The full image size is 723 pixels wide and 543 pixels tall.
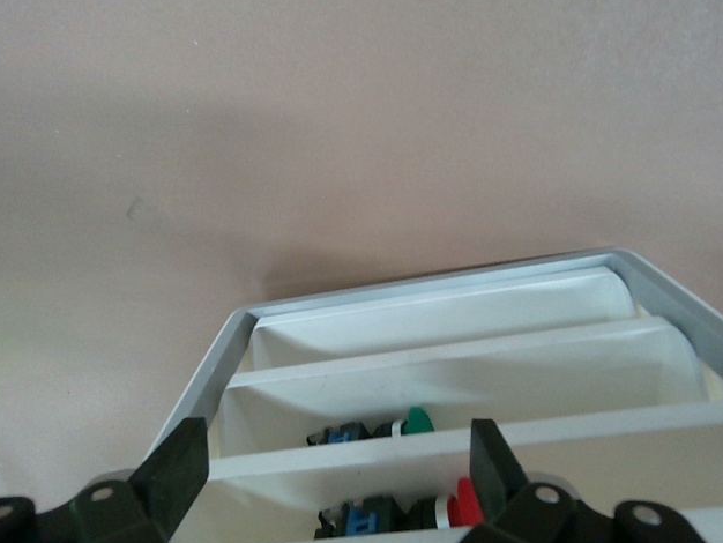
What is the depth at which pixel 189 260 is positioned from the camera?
0.34 m

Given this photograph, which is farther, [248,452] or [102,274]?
[102,274]

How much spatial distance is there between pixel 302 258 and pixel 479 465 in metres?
0.22

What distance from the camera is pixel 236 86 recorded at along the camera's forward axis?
28.6 centimetres

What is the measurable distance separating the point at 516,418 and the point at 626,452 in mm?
85

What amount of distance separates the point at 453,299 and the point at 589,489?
14.4cm

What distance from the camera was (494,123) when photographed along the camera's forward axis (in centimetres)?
28.1

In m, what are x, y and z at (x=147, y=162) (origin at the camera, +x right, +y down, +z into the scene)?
(-0.149, -0.076, 0.313)

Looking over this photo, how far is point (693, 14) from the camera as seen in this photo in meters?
0.25

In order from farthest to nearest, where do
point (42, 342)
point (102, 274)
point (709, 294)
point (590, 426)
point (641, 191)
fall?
point (42, 342)
point (102, 274)
point (709, 294)
point (641, 191)
point (590, 426)

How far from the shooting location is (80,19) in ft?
0.91

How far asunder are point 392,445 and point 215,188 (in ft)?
0.70

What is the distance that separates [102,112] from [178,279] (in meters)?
0.13

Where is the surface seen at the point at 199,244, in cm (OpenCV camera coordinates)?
(-12.1, -2.0, 33.5)

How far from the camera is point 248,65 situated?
0.28 meters

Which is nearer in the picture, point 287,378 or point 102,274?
point 287,378

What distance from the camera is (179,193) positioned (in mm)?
320

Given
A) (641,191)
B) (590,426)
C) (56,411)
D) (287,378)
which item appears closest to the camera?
(590,426)

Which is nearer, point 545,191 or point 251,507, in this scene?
point 251,507

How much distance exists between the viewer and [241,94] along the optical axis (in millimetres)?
288

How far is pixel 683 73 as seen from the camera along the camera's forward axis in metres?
0.26

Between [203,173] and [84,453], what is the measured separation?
32.3cm

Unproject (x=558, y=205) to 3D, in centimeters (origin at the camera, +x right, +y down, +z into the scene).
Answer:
(13.2, -4.5, 29.8)
